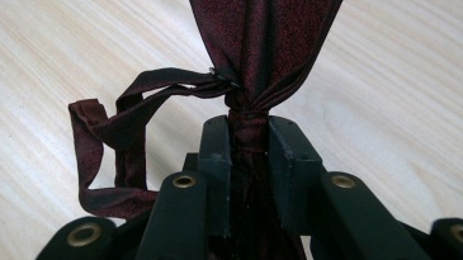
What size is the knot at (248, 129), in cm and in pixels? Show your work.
Physical size: about 1.4 cm
Edges: (248, 112), (248, 151)
Size in the image = 151 - 112 = 39 px
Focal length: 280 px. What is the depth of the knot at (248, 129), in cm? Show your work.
Depth = focal length * physical size / size in the image = 280 * 1.4 / 39 = 10.1 cm
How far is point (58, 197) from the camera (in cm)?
18.1
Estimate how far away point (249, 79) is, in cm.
9.3
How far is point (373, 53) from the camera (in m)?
0.20
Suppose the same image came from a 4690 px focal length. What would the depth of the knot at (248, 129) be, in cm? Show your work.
Depth = focal length * physical size / size in the image = 4690 * 1.4 / 39 = 168.4 cm
